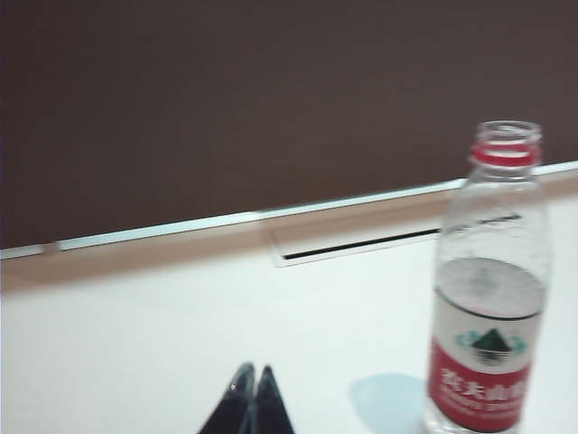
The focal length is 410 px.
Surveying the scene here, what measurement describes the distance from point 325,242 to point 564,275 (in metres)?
0.292

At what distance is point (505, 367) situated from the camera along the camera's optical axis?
239 mm

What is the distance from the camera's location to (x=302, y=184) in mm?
653

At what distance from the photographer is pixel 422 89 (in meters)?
0.627

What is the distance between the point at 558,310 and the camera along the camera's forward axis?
423 millimetres

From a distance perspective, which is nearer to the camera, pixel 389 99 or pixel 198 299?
pixel 198 299

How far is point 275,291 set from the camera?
48.4 cm

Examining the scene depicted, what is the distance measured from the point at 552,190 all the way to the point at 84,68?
743 mm

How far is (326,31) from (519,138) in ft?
1.335

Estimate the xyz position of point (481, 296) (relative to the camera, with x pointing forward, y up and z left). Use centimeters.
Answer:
(22.6, -4.3, -10.2)

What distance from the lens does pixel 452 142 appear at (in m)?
0.688

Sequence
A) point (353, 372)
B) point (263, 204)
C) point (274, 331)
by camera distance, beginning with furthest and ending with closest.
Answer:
point (263, 204), point (274, 331), point (353, 372)

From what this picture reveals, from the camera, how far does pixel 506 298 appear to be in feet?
0.730

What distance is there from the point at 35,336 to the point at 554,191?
0.788 meters

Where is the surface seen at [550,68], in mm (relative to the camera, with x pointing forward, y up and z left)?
(667, 243, -412)

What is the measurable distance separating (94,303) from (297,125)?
14.03 inches

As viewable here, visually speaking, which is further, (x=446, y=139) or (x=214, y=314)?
(x=446, y=139)

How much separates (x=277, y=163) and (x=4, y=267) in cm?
41.3

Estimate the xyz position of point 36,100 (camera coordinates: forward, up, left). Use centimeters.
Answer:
(50.1, 14.3, 31.7)

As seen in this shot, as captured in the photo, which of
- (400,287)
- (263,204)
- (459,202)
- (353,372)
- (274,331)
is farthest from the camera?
(263,204)

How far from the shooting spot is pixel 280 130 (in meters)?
0.600

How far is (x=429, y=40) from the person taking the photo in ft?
1.947

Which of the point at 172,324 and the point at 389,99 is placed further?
the point at 389,99
